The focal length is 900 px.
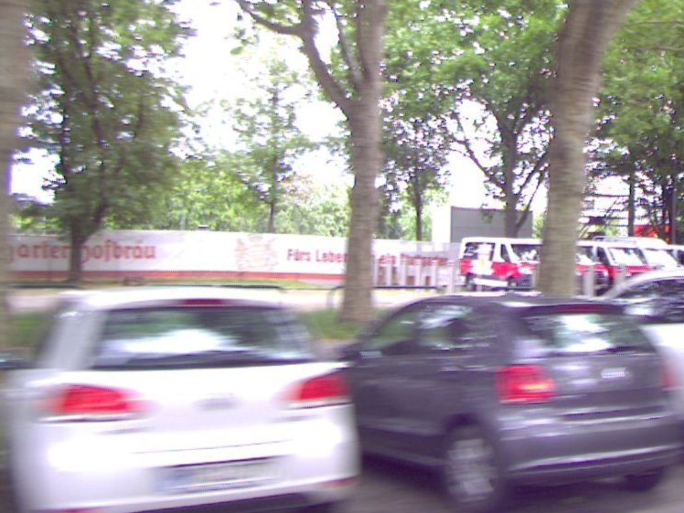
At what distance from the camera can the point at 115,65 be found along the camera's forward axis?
35.7m

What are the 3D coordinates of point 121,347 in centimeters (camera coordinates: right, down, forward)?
(-109, 44, 480)

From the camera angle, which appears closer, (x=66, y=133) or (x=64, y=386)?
(x=64, y=386)

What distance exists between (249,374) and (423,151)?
4123 centimetres

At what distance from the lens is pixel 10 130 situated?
940 cm

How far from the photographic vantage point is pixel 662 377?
6167 mm

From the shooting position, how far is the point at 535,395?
555 cm

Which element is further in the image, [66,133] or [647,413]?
[66,133]

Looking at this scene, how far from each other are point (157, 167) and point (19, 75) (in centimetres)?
2717

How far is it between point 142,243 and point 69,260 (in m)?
3.73

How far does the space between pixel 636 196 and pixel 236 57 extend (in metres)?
22.0

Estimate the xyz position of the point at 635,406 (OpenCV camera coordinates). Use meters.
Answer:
(1.93, 0.95, 5.73)

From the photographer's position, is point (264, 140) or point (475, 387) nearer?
point (475, 387)

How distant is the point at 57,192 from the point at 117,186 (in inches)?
86.6

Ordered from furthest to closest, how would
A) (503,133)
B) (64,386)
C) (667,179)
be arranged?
(667,179) > (503,133) > (64,386)

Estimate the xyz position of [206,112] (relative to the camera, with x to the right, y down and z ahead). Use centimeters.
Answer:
(-702, -736, 4963)

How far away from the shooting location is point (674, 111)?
41033 mm

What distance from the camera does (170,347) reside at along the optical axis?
4.87 meters

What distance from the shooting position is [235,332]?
5.18 m

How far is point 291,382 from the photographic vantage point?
5104mm

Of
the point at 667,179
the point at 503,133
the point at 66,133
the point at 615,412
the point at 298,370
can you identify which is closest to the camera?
the point at 298,370

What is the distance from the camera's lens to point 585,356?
18.4 ft

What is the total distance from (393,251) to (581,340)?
124 ft
